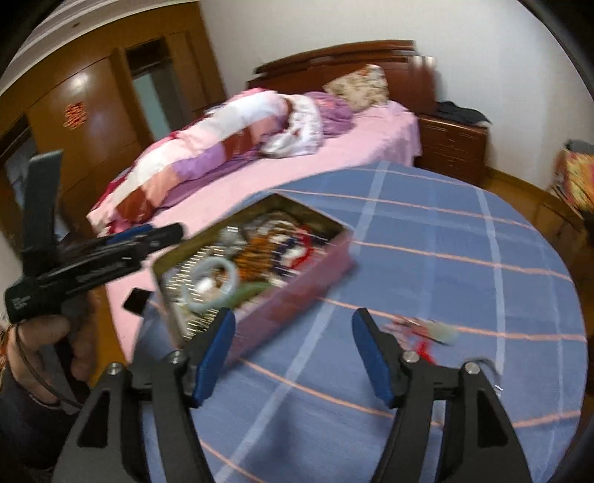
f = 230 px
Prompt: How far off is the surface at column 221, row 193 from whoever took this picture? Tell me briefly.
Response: Roughly 803 millimetres from the viewpoint.

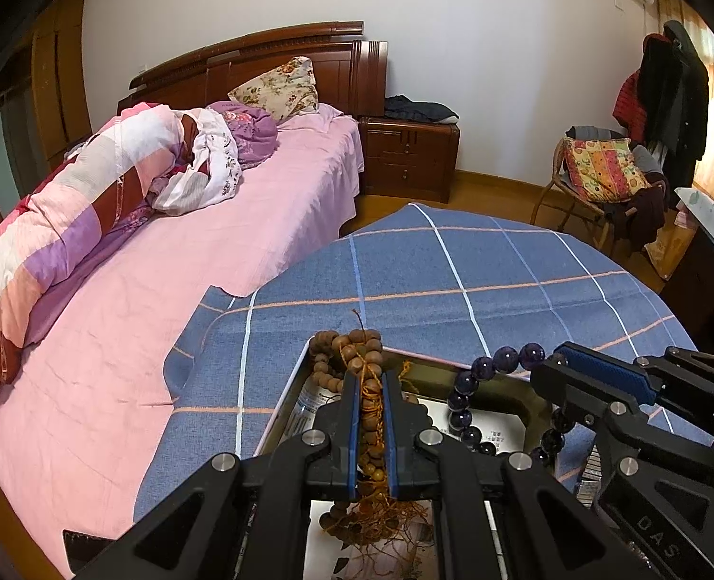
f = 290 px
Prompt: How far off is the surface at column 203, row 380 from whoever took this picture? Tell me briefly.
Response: Roughly 180 millimetres from the viewpoint.

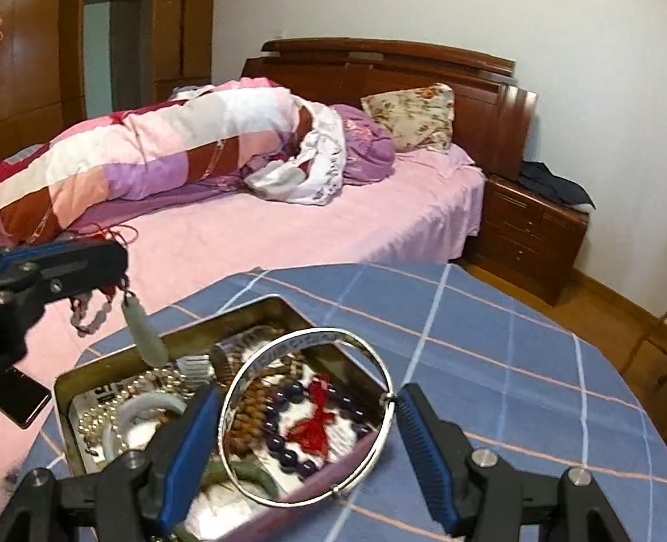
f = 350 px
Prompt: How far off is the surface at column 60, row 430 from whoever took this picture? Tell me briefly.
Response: Roughly 141 millimetres from the viewpoint.

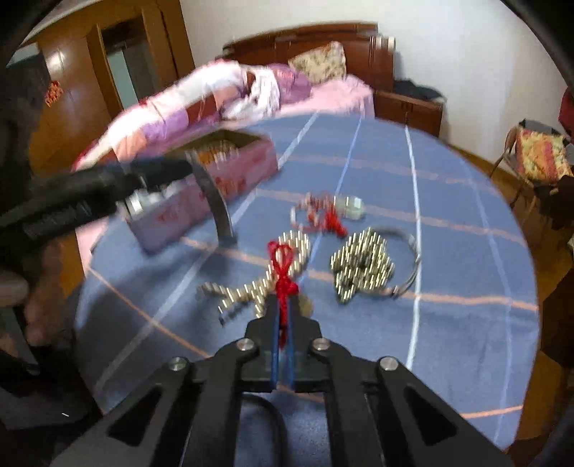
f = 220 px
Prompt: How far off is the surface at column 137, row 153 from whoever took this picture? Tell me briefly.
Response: Roughly 773 millimetres from the viewpoint.

